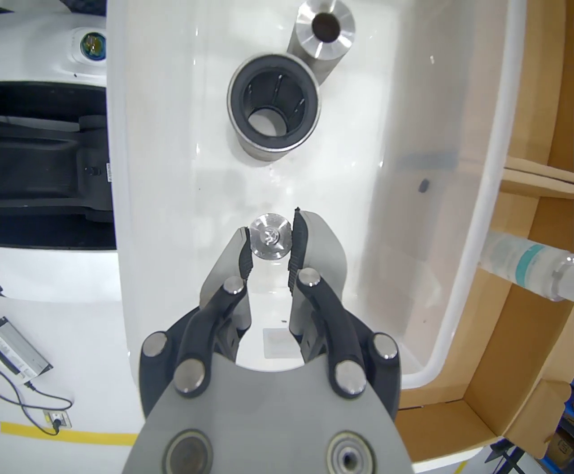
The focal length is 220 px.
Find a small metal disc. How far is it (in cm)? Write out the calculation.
Location: (268, 245)
Edge pixels: (271, 213), (271, 260)
Size in pixels = 260 - 213 = 47 px
Real size: about 2.8 cm
Distance = focal length * real size / size in pixels = 220 * 2.8 / 47 = 13.1 cm
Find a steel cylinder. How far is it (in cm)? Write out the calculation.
Location: (314, 53)
Edge pixels: (297, 15), (345, 54)
Size in pixels = sqrt((345 - 297)^2 + (54 - 15)^2) = 62 px
Real size: about 3.6 cm
Distance = focal length * real size / size in pixels = 220 * 3.6 / 62 = 12.8 cm
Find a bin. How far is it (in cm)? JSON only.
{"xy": [488, 188], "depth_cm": 10.9}
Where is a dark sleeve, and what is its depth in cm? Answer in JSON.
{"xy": [274, 97], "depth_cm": 14.7}
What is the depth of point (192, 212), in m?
0.191
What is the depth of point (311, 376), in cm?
5.8
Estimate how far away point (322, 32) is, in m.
0.125
